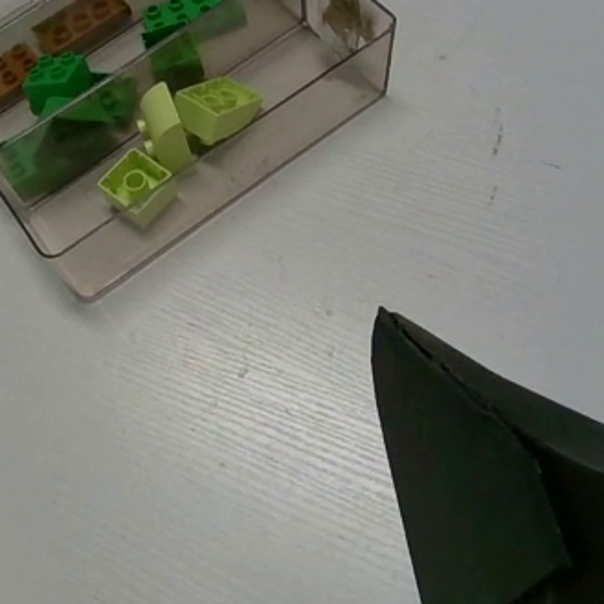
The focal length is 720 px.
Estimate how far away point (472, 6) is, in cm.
46.2
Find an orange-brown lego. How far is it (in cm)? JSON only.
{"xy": [87, 22], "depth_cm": 48.9}
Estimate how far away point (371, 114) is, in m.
0.438
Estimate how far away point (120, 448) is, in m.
0.374
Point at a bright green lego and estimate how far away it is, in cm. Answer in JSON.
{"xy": [217, 109], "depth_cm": 42.4}
